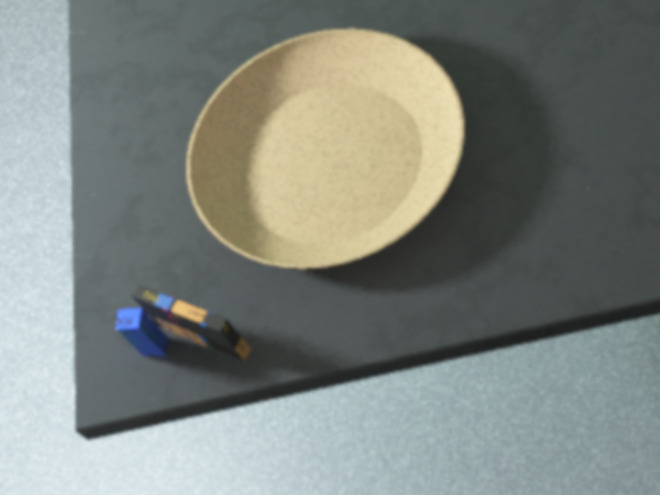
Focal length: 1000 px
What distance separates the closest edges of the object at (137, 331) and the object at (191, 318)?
approx. 0.5 cm
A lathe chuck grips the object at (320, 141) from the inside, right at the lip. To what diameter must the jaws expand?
approx. 25.3 cm
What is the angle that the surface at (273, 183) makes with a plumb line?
approx. 90 deg
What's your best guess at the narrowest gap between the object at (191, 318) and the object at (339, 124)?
approx. 6.7 cm
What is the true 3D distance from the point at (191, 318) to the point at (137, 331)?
approx. 5.4 cm
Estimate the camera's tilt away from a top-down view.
approx. 32 deg
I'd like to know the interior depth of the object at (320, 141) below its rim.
approx. 3.2 cm
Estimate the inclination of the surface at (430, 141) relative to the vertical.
approx. 62 deg
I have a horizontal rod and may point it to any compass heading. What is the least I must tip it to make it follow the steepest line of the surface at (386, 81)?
approx. 28 deg
